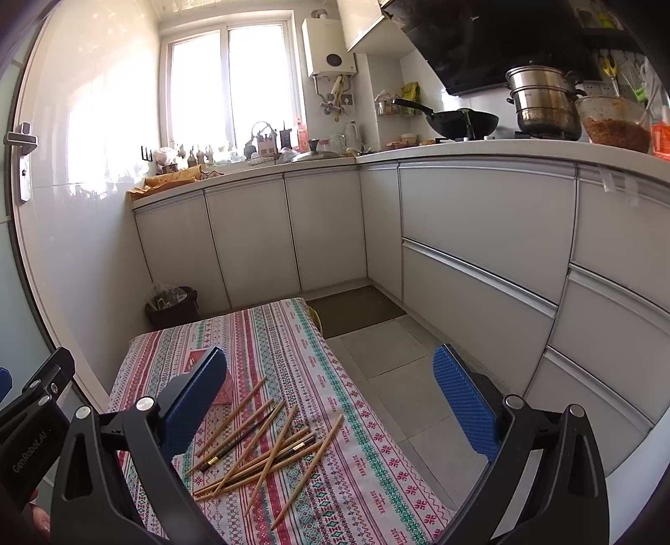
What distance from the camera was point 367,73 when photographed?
1.318 m

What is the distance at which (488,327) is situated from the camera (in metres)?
0.679

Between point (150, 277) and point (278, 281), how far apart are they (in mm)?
712

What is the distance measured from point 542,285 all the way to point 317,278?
113.6cm

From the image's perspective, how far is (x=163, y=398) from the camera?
0.071m

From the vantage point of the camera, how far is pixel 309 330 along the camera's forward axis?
2.225ft

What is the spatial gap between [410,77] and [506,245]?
1489mm

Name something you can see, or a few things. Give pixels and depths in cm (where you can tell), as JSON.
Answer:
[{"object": "chopsticks", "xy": [271, 458], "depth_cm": 32.6}, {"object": "pink holder", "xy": [224, 388]}]

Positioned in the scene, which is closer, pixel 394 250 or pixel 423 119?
pixel 394 250

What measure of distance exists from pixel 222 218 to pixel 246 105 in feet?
3.511

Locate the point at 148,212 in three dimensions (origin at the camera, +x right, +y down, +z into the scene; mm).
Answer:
(-901, -322, 1016)

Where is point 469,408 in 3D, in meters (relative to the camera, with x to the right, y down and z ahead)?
(0.051, 0.048, 0.076)

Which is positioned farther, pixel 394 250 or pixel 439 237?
pixel 394 250

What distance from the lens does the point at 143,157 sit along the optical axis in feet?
3.662

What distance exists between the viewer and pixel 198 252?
1.174 meters

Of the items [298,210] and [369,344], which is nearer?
[369,344]

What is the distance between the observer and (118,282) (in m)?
0.781

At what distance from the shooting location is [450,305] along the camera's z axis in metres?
0.852
